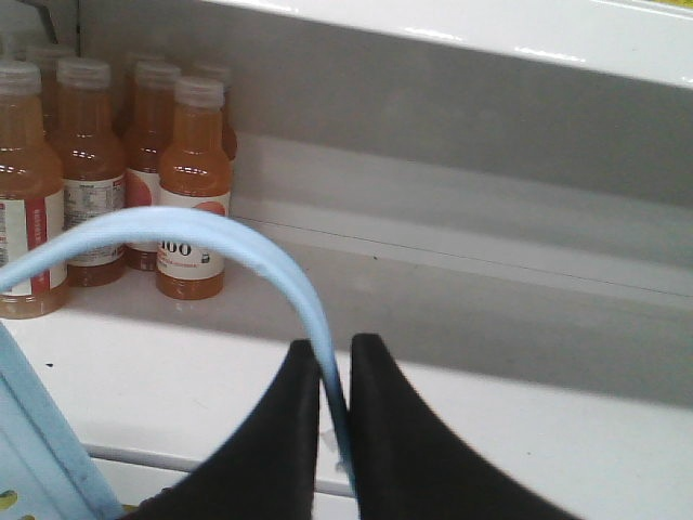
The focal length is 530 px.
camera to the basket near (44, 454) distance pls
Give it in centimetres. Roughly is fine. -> 19 centimetres
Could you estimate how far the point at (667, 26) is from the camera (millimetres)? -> 225 millimetres
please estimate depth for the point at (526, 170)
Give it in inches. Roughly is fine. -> 24 inches
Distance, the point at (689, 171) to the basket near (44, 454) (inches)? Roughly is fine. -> 26 inches
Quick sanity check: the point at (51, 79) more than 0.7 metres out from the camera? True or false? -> false
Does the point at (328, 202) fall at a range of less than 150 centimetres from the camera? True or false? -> true
